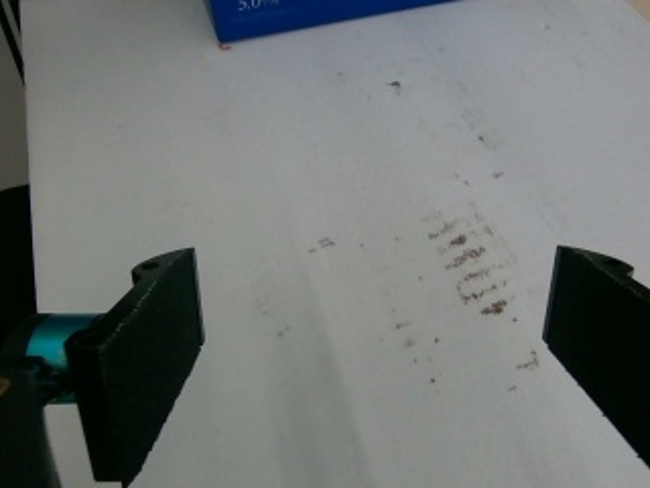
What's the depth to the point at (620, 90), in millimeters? ~336 mm
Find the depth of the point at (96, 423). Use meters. ~0.066 m
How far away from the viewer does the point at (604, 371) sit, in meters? ~0.083 m
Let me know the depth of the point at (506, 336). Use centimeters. ~24.1 cm
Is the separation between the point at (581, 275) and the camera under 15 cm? Yes
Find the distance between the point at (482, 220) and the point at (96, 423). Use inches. ~9.9 in
